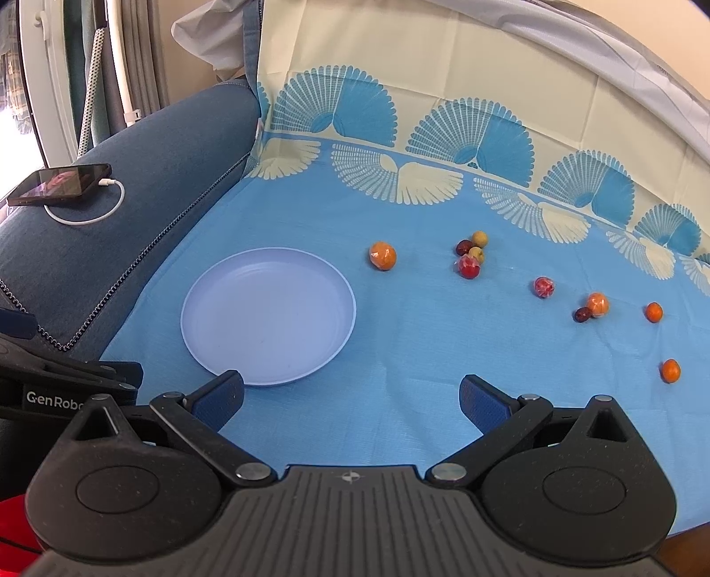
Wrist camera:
[INFO] the surface at x=317, y=259 depth: 42.3 cm
[INFO] Distance (the surface at x=461, y=230, the surface at x=414, y=29): 42.2 cm
[INFO] d(the surface at x=488, y=285, the surface at x=554, y=535): 44.9 cm
[INFO] depth reading for the surface at x=488, y=285: 44.9 cm
[INFO] depth to the surface at x=461, y=230: 53.4 cm
[INFO] the surface at x=554, y=535 vs the surface at x=475, y=412 nearer: The surface at x=554, y=535
[INFO] viewer distance to the surface at x=205, y=183: 49.9 cm
[INFO] the surface at x=317, y=259–the surface at x=205, y=183 distance: 26.1 cm
